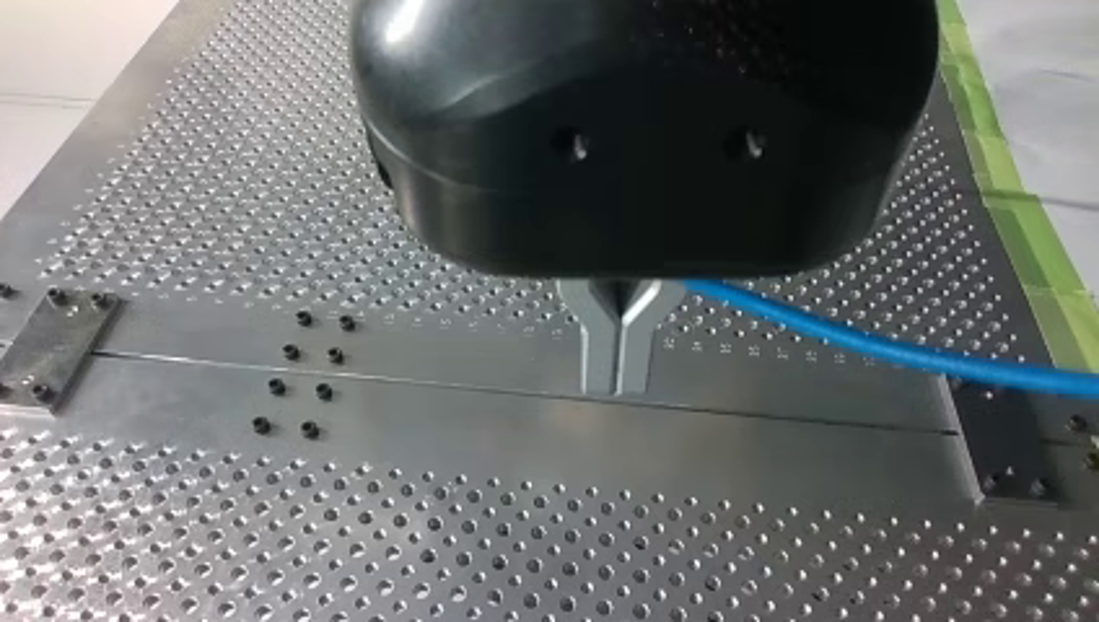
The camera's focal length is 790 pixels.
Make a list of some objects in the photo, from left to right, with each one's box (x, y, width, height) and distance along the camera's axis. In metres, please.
1. metal connecting plate: [0, 290, 122, 125]; 0.509 m
2. green tape: [938, 0, 161, 371]; 0.596 m

